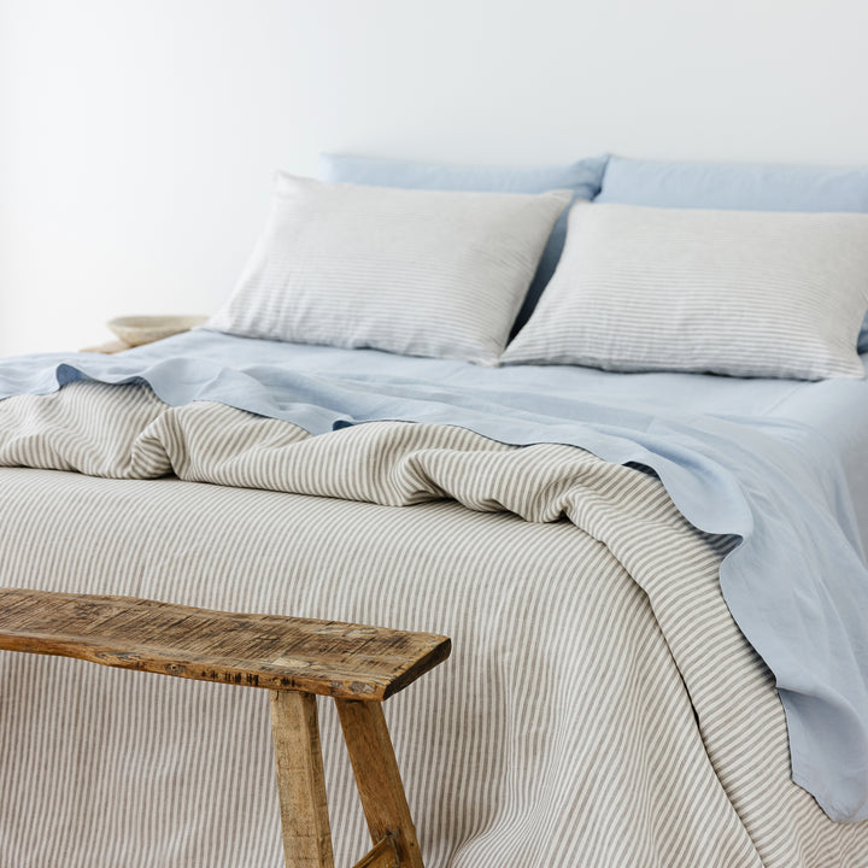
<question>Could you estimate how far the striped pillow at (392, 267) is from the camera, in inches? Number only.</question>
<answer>159.8</answer>
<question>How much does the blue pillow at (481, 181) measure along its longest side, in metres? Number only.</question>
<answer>0.669</answer>
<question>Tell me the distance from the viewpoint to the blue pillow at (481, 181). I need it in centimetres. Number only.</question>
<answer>443.4</answer>
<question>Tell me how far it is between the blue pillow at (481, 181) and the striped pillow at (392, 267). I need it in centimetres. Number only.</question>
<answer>49.5</answer>
